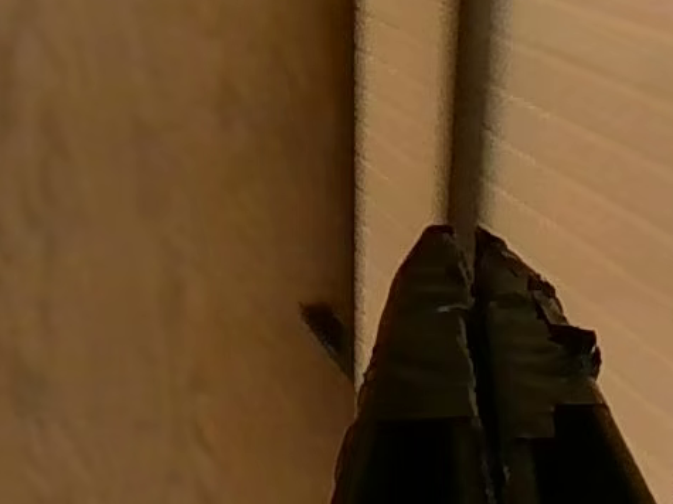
### When you look at this picture and think about how far things are from the camera, which would you say is nearer, the handle bar at (471,16) or the spot at pixel (585,174)? Answer in JSON.
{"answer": "spot at pixel (585,174)"}

### Compared to the spot at pixel (672,204), how much farther from the lens is the spot at pixel (67,176), in cm? Answer in JSON.
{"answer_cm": 32.4}

### Kindly provide the distance between the handle bar at (471,16) and the spot at pixel (585,174). Measure in cm. Answer in JSON.
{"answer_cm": 9.5}

### In this image, which is closer: the spot at pixel (257,313) or the spot at pixel (602,247)? Answer in JSON.
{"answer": "spot at pixel (602,247)"}

### distance camera the spot at pixel (536,91)
Measure in cm. Answer in JSON.
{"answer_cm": 36.3}

